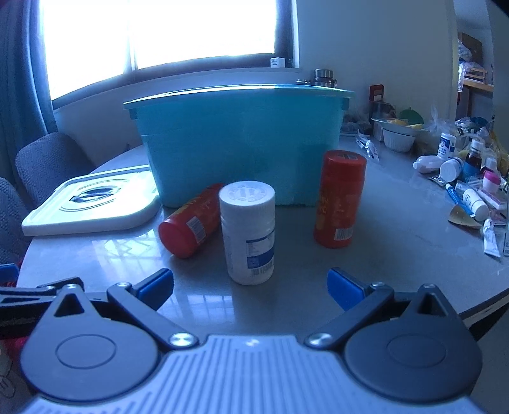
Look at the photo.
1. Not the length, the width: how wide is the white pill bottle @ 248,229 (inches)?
Maybe 2 inches.
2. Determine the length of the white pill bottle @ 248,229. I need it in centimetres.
It comes to about 10 centimetres.
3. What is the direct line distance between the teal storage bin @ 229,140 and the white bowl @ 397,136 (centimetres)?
The distance is about 57 centimetres.
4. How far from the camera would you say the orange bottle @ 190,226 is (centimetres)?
Estimated at 24 centimetres.
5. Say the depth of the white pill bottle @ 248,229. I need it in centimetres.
19 centimetres from the camera.
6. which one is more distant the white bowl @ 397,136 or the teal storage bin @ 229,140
the white bowl
